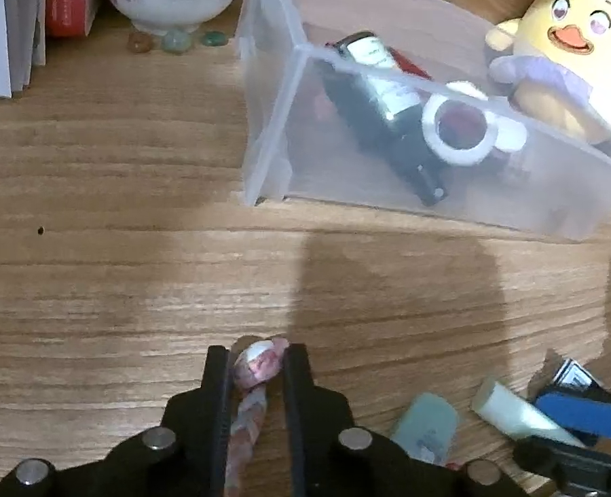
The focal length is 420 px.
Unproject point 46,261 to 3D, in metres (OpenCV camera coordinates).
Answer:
(-0.095, 0.005, 0.133)

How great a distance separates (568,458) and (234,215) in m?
0.169

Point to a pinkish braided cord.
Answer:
(245, 425)

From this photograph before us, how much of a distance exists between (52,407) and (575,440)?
201mm

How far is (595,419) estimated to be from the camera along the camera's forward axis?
0.133 m

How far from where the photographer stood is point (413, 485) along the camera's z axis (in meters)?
0.065

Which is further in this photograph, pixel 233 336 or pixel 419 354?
pixel 419 354

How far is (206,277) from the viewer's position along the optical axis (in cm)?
15.3

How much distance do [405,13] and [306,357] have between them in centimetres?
26.1

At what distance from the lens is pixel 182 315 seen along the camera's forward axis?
140 millimetres

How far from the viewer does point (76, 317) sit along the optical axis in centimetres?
12.5

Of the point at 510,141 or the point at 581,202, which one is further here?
the point at 581,202

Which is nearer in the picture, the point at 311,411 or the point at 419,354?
the point at 311,411

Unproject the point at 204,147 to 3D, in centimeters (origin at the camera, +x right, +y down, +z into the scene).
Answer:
(-4.9, -4.9, 19.4)

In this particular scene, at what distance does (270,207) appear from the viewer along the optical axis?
0.184m

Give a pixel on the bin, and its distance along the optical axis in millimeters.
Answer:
(273, 99), 145 millimeters

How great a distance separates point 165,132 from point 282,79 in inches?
3.38

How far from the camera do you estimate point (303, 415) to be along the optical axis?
0.290ft

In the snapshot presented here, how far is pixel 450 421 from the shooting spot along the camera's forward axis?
0.443ft
